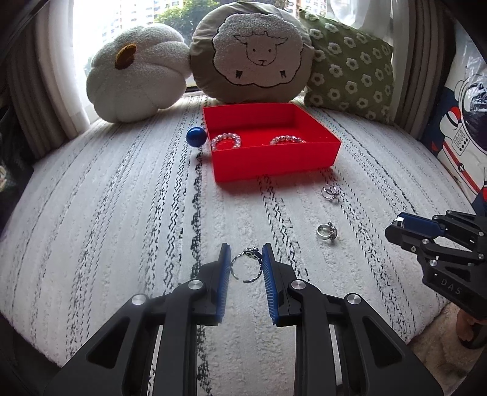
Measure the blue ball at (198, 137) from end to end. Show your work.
Real size ≈ 3.4 cm
Edges: (185, 137), (207, 137)
Size in pixels = 207 - 185 = 22 px
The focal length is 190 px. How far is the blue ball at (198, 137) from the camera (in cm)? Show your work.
Distance = focal length · real size / size in pixels = 190 · 3.4 / 22 = 29.4 cm
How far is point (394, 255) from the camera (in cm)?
17.6
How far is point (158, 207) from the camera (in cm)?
22.8
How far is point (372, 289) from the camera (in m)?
0.151
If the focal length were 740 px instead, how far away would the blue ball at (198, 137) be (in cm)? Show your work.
Distance = focal length · real size / size in pixels = 740 · 3.4 / 22 = 114.4 cm
